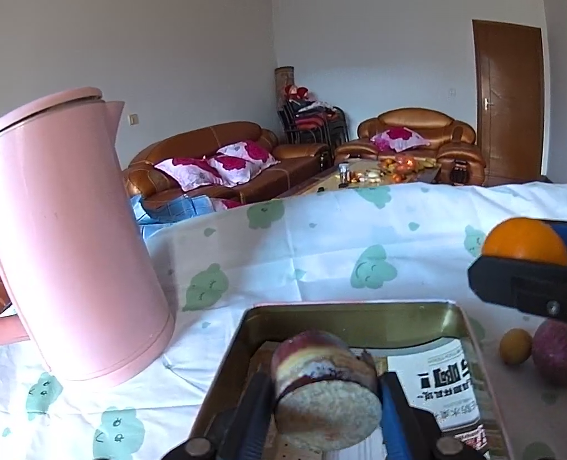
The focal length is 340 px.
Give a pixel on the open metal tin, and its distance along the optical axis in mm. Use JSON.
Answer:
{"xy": [228, 371], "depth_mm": 187}

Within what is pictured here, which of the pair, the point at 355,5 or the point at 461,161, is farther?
the point at 355,5

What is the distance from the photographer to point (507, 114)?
3.384 m

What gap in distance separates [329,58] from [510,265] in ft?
15.409

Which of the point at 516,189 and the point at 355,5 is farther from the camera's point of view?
the point at 355,5

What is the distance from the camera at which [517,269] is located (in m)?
0.094

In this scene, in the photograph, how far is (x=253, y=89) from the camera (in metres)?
4.045

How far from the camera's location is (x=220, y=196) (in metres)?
2.189

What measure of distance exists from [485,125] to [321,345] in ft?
14.585

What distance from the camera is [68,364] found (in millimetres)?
225

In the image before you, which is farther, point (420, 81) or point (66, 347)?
point (420, 81)

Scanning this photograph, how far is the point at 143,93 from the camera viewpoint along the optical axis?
266.1 centimetres

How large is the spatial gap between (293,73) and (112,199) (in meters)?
4.736

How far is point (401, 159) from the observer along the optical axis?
2124mm

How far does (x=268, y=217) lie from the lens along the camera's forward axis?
393mm

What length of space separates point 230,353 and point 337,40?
4.680 meters

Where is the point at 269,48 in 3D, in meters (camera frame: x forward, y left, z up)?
(4.251, 0.260, 2.536)

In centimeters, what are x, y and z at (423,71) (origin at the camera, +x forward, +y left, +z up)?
(367.1, -163.5, 206.1)

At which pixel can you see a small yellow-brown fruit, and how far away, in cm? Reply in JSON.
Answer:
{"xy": [514, 345], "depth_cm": 18.7}
